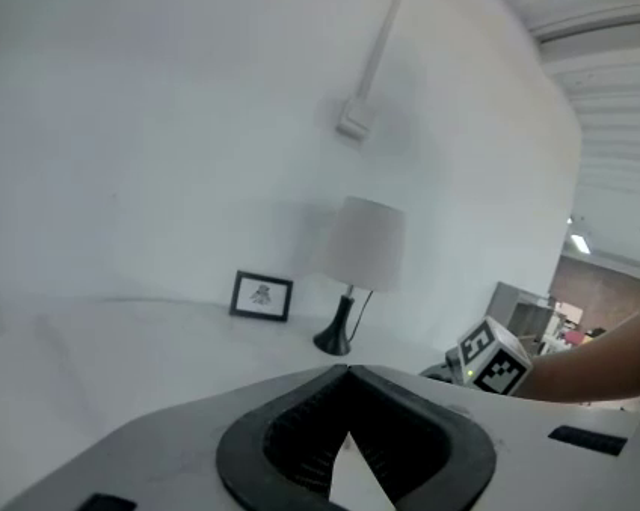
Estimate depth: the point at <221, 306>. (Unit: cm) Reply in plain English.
About 58cm.
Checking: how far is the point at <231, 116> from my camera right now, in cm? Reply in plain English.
Maybe 49cm.
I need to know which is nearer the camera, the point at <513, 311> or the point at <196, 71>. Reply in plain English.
The point at <196, 71> is closest.
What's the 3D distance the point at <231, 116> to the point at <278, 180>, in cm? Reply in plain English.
Just about 19cm.
